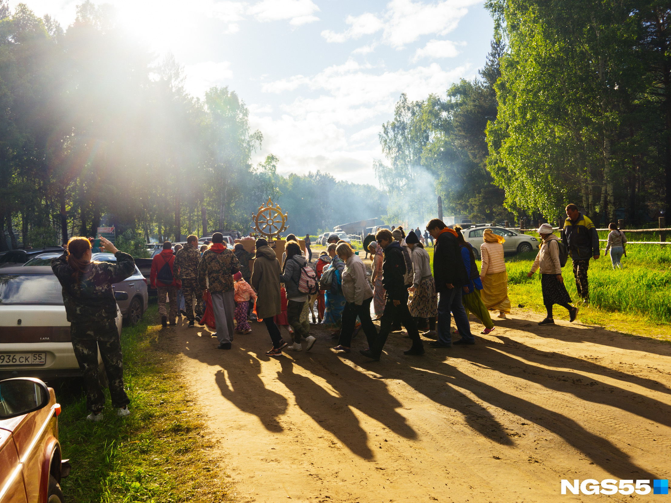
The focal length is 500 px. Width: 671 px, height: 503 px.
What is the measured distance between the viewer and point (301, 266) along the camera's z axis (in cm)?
824

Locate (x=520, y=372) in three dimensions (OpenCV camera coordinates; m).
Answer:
(2.34, 1.53, 6.39)

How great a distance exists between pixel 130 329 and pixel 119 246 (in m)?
19.6

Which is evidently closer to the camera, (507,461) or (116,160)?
(507,461)

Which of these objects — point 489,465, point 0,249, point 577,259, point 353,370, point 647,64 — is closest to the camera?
point 489,465

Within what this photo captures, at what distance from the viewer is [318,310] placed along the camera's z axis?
35.9ft

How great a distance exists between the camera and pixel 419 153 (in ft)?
181

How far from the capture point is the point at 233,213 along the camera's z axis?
63016 mm

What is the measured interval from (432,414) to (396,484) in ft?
4.86

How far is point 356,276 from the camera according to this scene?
25.1ft

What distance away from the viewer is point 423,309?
8.71 m

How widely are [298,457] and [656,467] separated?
266cm

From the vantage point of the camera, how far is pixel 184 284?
10.3m

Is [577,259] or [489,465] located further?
[577,259]

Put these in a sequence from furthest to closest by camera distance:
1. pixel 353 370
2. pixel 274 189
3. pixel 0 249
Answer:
pixel 274 189, pixel 0 249, pixel 353 370

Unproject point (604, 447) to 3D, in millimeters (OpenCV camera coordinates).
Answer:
(2147, 1563, 4044)

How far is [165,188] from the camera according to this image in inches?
1385

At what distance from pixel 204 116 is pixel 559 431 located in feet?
139

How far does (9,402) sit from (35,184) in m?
31.0

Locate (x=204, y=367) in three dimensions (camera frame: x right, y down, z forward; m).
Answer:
(-1.93, 1.71, 7.38)

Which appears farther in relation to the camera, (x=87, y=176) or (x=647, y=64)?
(x=87, y=176)

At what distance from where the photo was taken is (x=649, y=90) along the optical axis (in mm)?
24233

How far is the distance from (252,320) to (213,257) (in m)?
3.38
